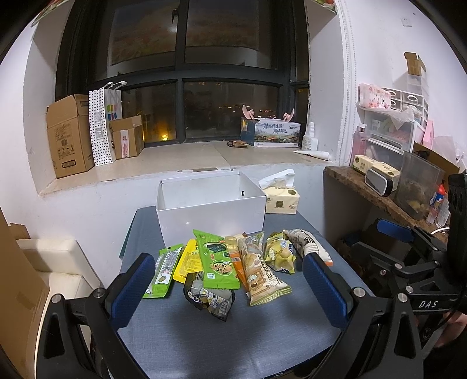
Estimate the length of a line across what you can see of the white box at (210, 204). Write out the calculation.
Physical size: about 27.9 cm
Opposite edges: (157, 213), (266, 196)
Size in the image = sqrt((266 - 157)^2 + (213 - 196)^2) = 110 px
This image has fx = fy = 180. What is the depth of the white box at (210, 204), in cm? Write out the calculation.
Distance = focal length * physical size / size in the image = 180 * 27.9 / 110 = 45.7 cm
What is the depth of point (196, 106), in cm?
101.1
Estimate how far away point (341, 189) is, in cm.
87.9
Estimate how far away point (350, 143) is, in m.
0.745
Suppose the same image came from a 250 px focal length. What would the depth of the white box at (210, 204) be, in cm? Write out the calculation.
Distance = focal length * physical size / size in the image = 250 * 27.9 / 110 = 63.4 cm
